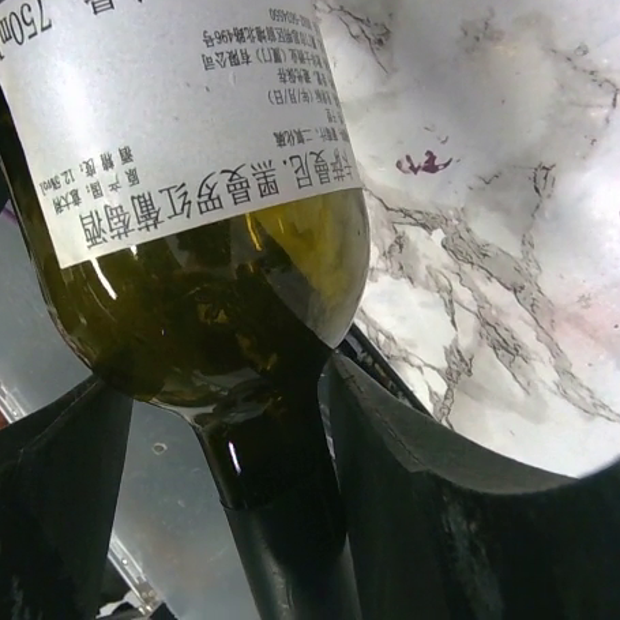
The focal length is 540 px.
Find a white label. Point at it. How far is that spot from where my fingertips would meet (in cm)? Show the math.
Where the fingertips would meet: pixel (233, 367), depth ~ 14.9 cm
White label: pixel (171, 89), depth ~ 8.7 cm
Ahead = object depth - fingertip depth = 8.7 - 14.9 = -6.2 cm
Right of the fingertips ~ -0.8 cm
Down from the fingertips ~ -5.3 cm
Straight-line distance = sqrt(ahead**2 + right**2 + down**2) = sqrt((-6.2)**2 + (-0.8)**2 + (-5.3)**2) = 8.2 cm
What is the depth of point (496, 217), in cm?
22.7
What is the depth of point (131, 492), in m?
0.59
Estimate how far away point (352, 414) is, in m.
0.11
